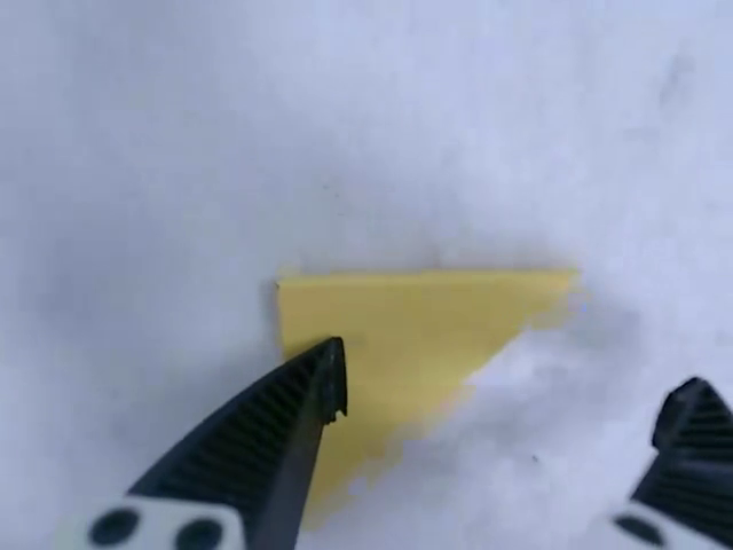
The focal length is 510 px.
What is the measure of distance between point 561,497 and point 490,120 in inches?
4.25

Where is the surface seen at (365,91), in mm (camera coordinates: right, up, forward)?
(-3, 40, 114)

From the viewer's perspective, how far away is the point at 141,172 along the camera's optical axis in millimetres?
125

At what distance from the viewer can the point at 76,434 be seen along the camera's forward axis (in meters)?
0.154

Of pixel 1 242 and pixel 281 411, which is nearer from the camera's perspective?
pixel 281 411

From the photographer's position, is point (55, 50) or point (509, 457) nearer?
point (55, 50)

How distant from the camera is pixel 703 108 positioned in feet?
0.363

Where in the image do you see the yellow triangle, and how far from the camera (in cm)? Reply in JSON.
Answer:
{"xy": [424, 322], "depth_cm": 13.8}

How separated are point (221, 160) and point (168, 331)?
0.164 feet

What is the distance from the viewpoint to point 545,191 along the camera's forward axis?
121 millimetres

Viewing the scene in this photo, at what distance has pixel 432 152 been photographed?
12.0 cm

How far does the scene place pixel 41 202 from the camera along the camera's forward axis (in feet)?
0.418

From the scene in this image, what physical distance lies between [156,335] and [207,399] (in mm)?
23

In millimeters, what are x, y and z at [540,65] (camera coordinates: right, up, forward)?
(34, 44, 110)

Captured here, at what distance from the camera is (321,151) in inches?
4.76

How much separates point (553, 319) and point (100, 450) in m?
0.137

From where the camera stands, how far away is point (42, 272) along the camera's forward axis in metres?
0.135
